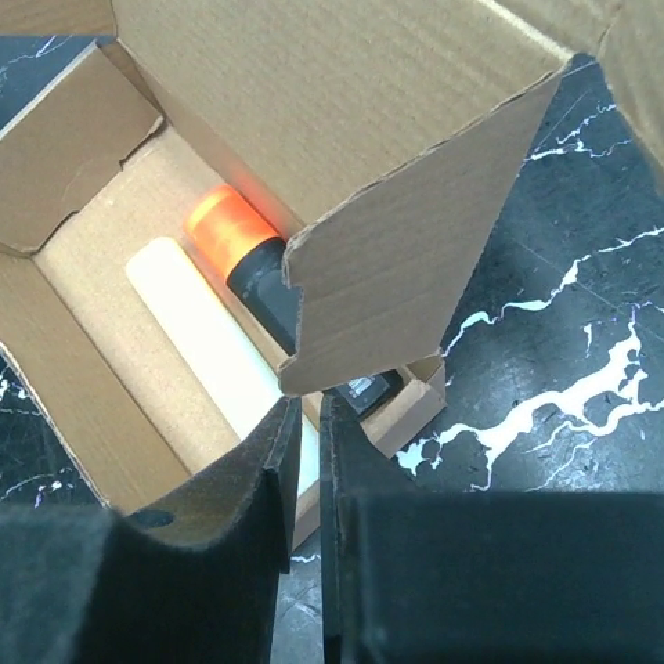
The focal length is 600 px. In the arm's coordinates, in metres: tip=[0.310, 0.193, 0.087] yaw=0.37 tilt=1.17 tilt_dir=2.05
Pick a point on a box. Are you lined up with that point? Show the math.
Box: pixel (356, 107)
Where the gripper would land, going straight down: (364, 440)
Offset right in the image ≈ 0.020 m
Offset up in the image ≈ 0.065 m
Image right, in the arm's axes = (cos(yaw), sin(yaw)) = (cos(0.37), sin(0.37)) = (0.932, 0.362)
Image up, in the arm's axes = (-sin(yaw), cos(yaw)) = (-0.362, 0.932)
Move = offset right × image right + offset up × image up = 0.020 × (0.932, 0.362) + 0.065 × (-0.362, 0.932) = (-0.005, 0.068) m
Target = tip + move = (0.310, 0.193) + (-0.005, 0.068) = (0.305, 0.261) m
Distance to move = √((-0.005)² + 0.068²) = 0.068 m
Lined up (within 0.02 m)? 0.068 ≥ 0.02, so no
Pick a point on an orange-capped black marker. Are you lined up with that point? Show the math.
Orange-capped black marker: pixel (233, 235)
Where the gripper would land, going straight down: (364, 440)
Offset right in the image ≈ -0.044 m
Offset up in the image ≈ 0.076 m
Image right, in the arm's axes = (cos(yaw), sin(yaw)) = (cos(0.37), sin(0.37)) = (0.932, 0.362)
Image up, in the arm's axes = (-sin(yaw), cos(yaw)) = (-0.362, 0.932)
Move = offset right × image right + offset up × image up = -0.044 × (0.932, 0.362) + 0.076 × (-0.362, 0.932) = (-0.069, 0.055) m
Target = tip + move = (0.310, 0.193) + (-0.069, 0.055) = (0.241, 0.248) m
Distance to move = √((-0.069)² + 0.055²) = 0.088 m
Lined up (within 0.02 m)? 0.088 ≥ 0.02, so no
